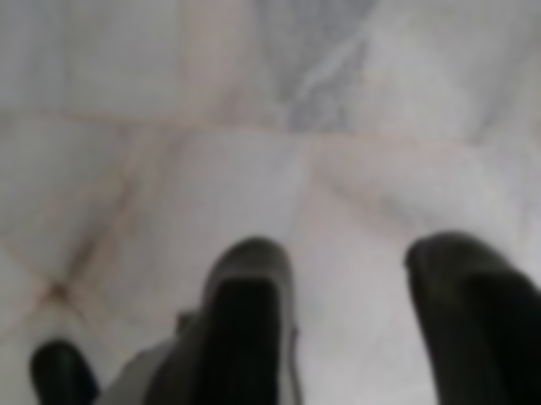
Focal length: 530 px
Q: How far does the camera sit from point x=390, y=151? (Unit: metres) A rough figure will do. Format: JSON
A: {"estimate_m": 0.64}
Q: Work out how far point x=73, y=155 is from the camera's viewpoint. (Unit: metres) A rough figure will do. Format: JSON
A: {"estimate_m": 0.67}
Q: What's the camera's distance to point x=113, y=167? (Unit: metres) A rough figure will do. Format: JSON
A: {"estimate_m": 0.67}
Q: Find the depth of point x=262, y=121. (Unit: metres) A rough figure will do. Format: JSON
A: {"estimate_m": 0.66}
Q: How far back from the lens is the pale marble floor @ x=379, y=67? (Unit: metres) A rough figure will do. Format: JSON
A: {"estimate_m": 0.65}
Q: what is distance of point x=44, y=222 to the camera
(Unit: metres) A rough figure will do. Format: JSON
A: {"estimate_m": 0.67}
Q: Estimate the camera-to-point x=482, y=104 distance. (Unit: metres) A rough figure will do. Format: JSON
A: {"estimate_m": 0.64}
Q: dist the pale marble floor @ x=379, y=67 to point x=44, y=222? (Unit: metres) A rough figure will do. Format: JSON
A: {"estimate_m": 0.46}
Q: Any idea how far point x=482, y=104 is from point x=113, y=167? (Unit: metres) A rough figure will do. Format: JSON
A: {"estimate_m": 0.46}
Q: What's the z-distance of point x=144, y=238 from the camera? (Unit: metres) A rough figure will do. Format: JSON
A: {"estimate_m": 0.66}
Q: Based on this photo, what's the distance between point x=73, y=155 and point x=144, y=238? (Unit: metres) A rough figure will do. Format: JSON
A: {"estimate_m": 0.14}
